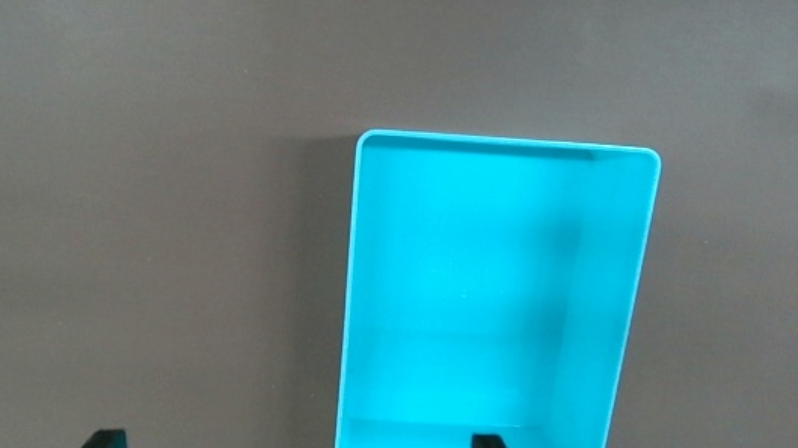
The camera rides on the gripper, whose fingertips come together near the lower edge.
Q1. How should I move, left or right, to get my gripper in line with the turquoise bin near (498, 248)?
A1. The answer is right.

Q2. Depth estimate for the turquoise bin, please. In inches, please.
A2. 22.6 in from the camera.

